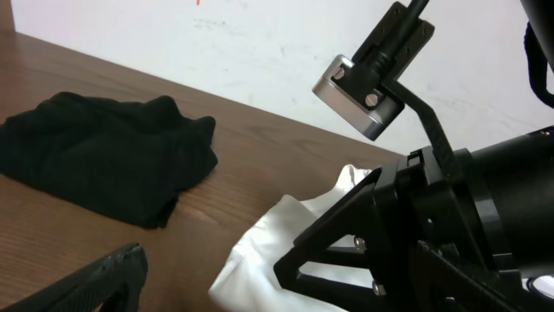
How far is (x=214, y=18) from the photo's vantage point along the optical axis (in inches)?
20.59

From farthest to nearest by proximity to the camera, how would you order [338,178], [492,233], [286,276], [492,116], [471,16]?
[492,116] → [471,16] → [338,178] → [286,276] → [492,233]

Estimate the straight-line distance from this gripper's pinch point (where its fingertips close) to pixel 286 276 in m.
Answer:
0.072

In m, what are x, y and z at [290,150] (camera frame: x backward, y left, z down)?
(-0.502, -0.019, -0.011)

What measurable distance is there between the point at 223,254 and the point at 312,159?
0.259m

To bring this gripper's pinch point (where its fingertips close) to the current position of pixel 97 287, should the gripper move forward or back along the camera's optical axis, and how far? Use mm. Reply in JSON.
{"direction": "back", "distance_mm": 26}

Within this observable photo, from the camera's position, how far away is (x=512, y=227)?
10.4 centimetres

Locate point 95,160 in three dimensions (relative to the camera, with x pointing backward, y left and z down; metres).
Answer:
(-0.293, 0.193, 0.004)

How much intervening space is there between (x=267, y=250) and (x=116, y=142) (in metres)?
0.208

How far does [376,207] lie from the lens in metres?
0.117

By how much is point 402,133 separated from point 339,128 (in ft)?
0.456

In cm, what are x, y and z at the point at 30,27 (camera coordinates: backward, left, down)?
(-55.0, 49.2, -25.5)

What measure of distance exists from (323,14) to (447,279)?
0.525 meters

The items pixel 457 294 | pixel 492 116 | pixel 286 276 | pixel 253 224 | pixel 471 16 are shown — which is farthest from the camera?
pixel 492 116

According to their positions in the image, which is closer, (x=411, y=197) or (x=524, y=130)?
(x=411, y=197)

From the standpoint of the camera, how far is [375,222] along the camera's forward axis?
0.384 ft

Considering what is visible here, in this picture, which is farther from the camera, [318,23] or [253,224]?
[318,23]

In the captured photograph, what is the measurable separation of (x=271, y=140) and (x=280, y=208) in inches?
7.11

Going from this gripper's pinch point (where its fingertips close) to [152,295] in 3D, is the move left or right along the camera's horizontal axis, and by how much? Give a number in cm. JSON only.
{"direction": "left", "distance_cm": 10.3}

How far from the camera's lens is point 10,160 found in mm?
283

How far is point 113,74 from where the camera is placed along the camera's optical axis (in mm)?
532

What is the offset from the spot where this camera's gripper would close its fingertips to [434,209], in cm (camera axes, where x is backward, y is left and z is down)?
(-1.0, -5.9, -1.4)

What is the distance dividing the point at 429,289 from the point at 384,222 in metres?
0.034

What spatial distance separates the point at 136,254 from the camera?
8.9cm

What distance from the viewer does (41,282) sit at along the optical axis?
0.698ft

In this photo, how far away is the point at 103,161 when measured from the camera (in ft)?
0.965

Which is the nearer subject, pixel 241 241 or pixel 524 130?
pixel 241 241
